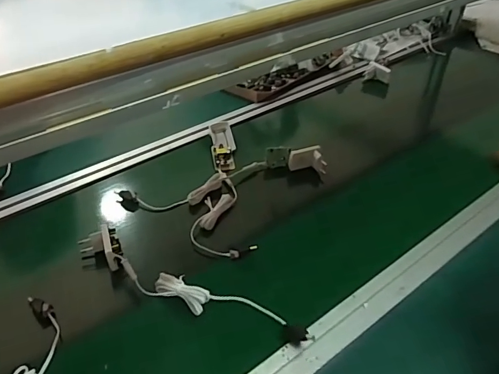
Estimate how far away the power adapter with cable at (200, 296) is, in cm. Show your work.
Edge pixels: (89, 235), (298, 346)
Physical size ~ 30.0 cm
Size in pixels = sqrt((298 - 89)**2 + (346 - 235)**2) = 237 px
Focal length ~ 420 px
Distance from the camera = focal length * physical size / size in pixels = 420 * 30.0 / 237 = 53.2 cm
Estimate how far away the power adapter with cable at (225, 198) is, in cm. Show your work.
Edge pixels: (209, 126), (237, 259)
Physical size ~ 22.5 cm
Size in pixels = sqrt((237 - 209)**2 + (259 - 126)**2) = 136 px
Distance from the camera = focal length * physical size / size in pixels = 420 * 22.5 / 136 = 69.5 cm
